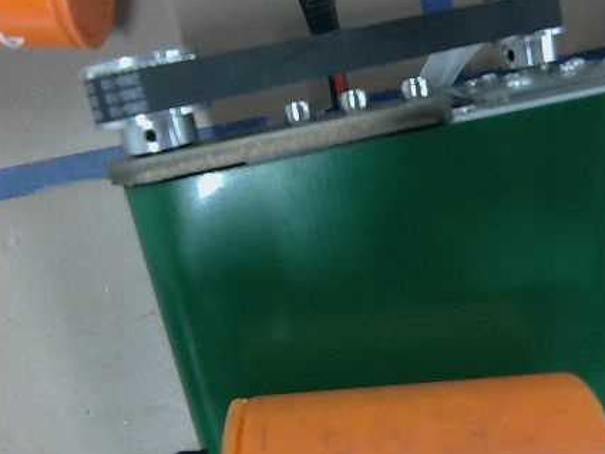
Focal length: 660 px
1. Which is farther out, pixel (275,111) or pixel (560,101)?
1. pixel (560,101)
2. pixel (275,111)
2. pixel (275,111)
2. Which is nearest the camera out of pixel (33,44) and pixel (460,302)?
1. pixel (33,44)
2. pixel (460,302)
2. pixel (460,302)
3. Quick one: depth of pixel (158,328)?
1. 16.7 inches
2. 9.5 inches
2. 9.5 inches
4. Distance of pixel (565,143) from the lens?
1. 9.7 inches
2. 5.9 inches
2. 5.9 inches
